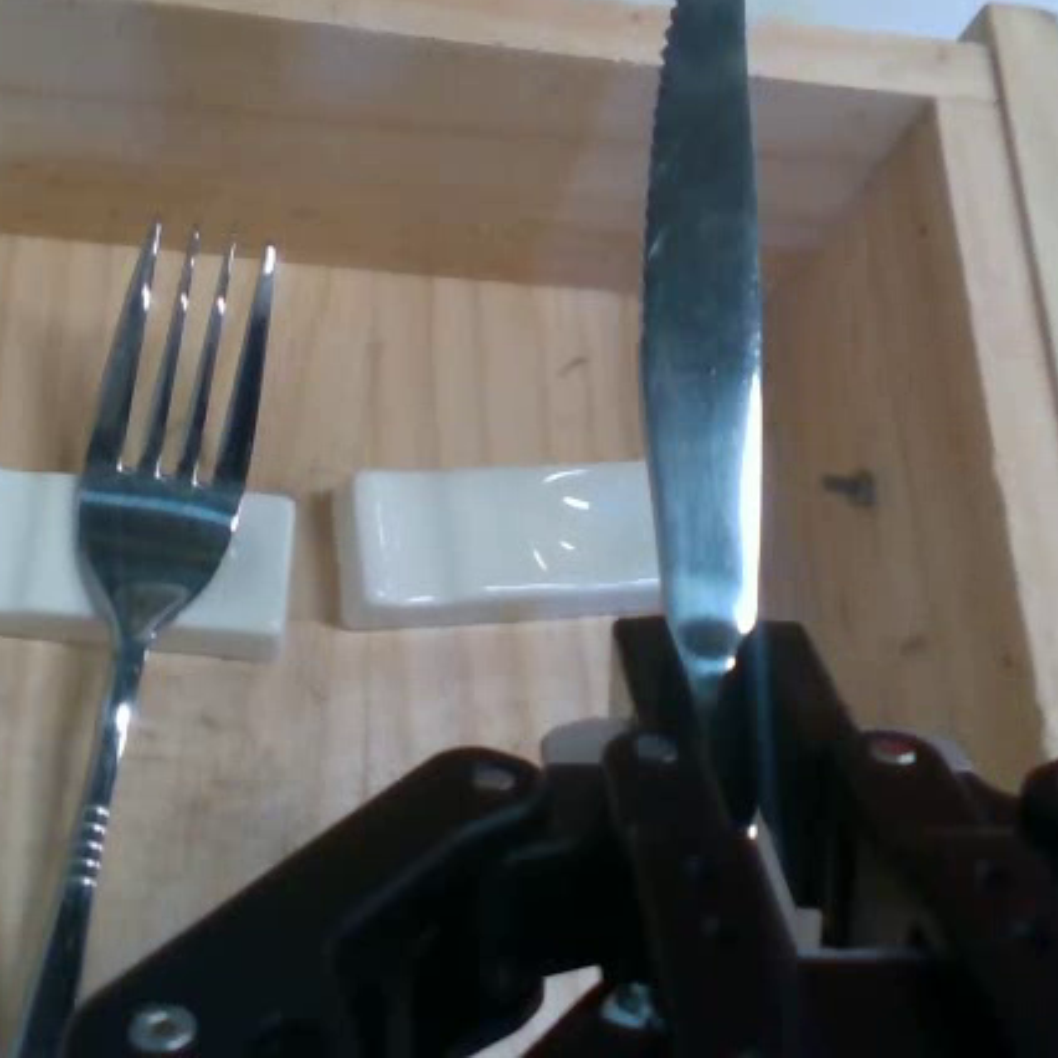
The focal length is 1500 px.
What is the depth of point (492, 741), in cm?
32.2
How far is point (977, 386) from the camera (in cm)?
28.0
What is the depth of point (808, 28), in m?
0.305
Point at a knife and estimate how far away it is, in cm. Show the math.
Position in the image: (701, 219)
Opposite edges: (642, 353), (761, 353)
Size in the image = 761 - 642 = 119 px
Real size ≈ 1.4 cm
Distance from the camera = focal length * real size / size in the image = 1500 * 1.4 / 119 = 17.6 cm
